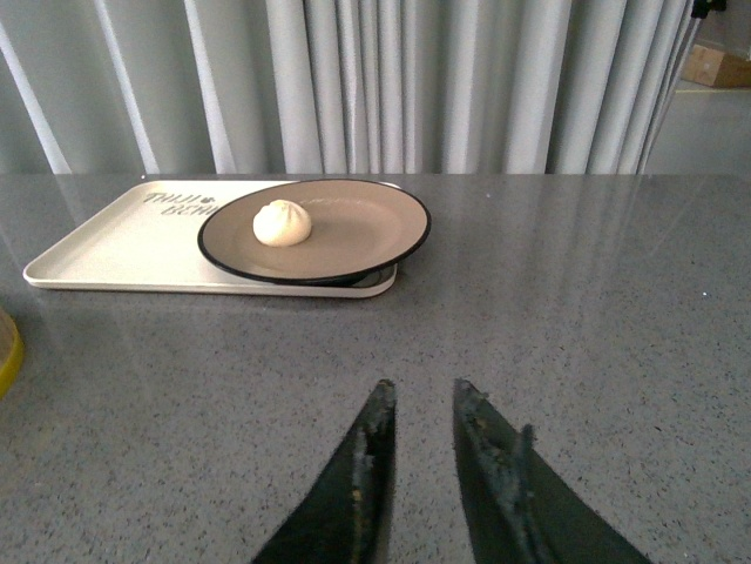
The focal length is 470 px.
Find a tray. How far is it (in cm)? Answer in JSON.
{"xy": [136, 247], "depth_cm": 52.4}
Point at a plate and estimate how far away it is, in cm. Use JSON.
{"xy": [369, 223], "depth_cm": 50.3}
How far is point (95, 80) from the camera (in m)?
0.691
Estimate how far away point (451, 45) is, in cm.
62.1
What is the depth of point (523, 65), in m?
0.633
